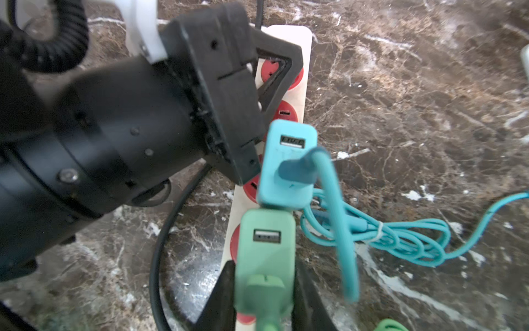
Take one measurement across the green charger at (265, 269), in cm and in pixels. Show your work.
Physical size ≈ 2.5 cm
Endpoints: (235, 268), (294, 271)
Size in the image = √((294 − 235)² + (271 − 268)²) = 59 px
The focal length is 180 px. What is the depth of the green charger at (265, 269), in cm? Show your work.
Distance from the camera = focal length × physical size / size in the image = 180 × 2.5 / 59 = 7.6 cm
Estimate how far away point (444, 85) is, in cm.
17.5
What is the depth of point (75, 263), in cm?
16.7
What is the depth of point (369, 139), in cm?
16.9
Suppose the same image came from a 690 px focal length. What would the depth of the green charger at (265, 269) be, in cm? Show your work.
Distance from the camera = focal length × physical size / size in the image = 690 × 2.5 / 59 = 29.2 cm
